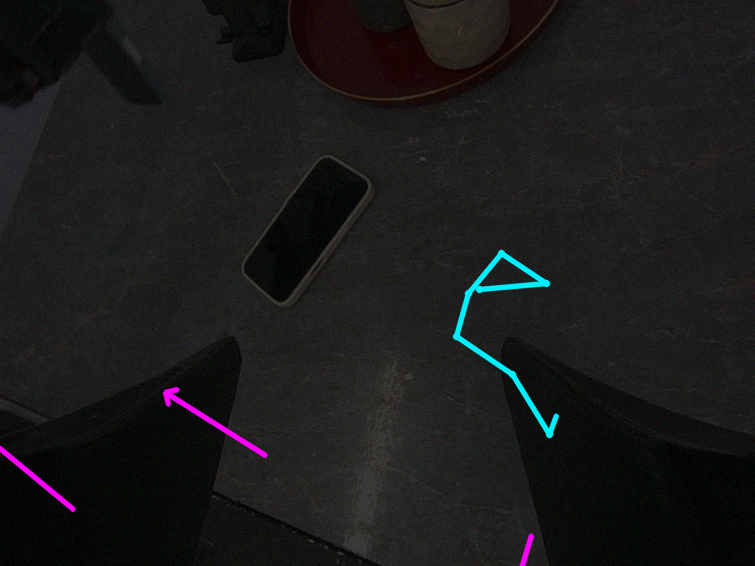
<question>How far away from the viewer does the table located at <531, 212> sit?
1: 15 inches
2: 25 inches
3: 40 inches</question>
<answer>1: 15 inches</answer>
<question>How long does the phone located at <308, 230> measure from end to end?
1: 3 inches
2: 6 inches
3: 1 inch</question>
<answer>2: 6 inches</answer>
